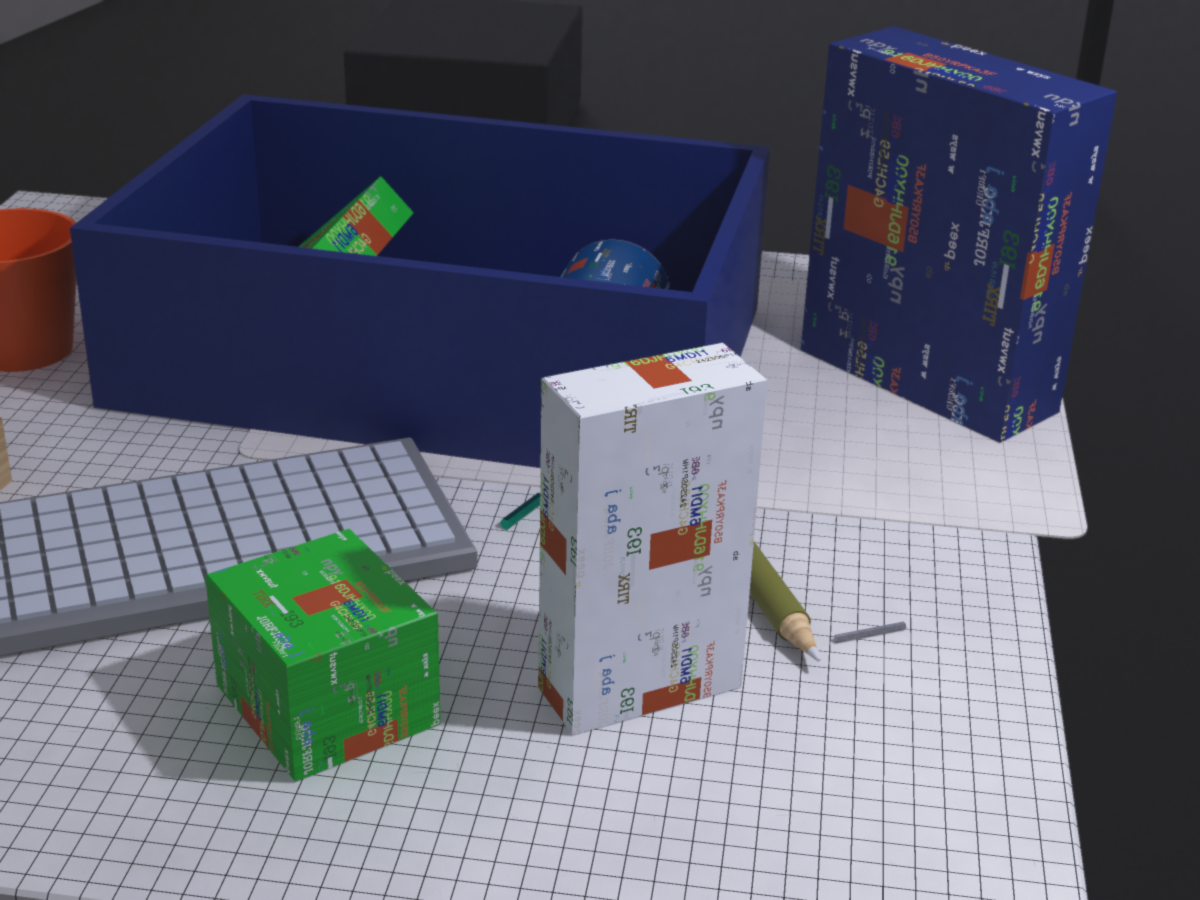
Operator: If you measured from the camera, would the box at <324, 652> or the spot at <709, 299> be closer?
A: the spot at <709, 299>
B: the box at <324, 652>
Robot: B
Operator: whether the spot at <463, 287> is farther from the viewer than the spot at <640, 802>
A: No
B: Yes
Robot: B
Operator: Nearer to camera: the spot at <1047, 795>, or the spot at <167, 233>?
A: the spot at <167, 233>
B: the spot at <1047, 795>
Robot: B
